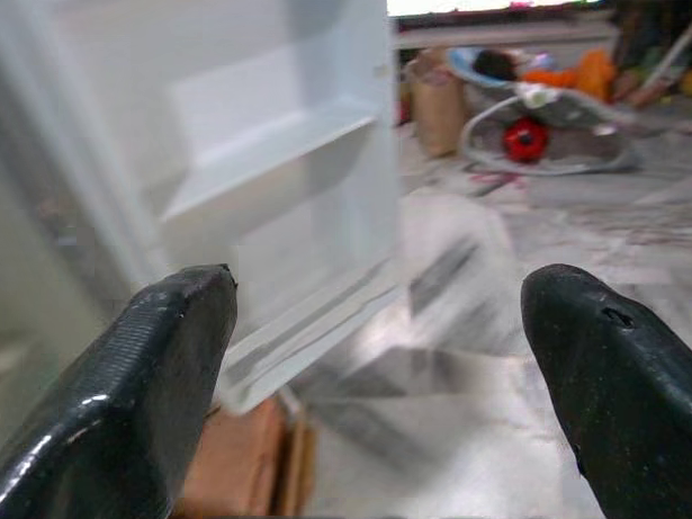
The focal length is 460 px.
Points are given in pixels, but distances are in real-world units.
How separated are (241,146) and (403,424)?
25.27 inches

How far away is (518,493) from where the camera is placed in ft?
2.666

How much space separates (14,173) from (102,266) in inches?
4.72

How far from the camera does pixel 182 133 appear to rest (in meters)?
0.496

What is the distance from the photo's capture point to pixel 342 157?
64.1cm

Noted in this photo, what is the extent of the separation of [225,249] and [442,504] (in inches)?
23.79

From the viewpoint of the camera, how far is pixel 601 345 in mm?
73

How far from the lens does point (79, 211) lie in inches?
17.69

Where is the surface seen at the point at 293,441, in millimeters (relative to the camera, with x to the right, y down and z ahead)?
(-100, 344, 862)

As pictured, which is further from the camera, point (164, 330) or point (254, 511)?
point (254, 511)

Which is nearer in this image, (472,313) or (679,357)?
(679,357)

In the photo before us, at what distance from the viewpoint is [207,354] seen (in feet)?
0.281

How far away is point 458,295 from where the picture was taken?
45.79 inches

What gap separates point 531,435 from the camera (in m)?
0.882

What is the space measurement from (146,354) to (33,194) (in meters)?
0.471

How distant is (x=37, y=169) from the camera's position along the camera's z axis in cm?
42.5

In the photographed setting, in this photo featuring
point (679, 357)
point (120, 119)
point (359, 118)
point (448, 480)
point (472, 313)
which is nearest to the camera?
point (679, 357)

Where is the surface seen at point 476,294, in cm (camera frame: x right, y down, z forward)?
(33.1, 8.9, 116.1)

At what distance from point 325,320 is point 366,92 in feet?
1.152

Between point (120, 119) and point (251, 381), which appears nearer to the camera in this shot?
point (120, 119)

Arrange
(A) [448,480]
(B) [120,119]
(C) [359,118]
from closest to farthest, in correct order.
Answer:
(B) [120,119] < (C) [359,118] < (A) [448,480]

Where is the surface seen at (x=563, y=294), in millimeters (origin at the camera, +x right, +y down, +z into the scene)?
(40, 6, 84)

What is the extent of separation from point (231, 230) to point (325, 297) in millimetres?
224
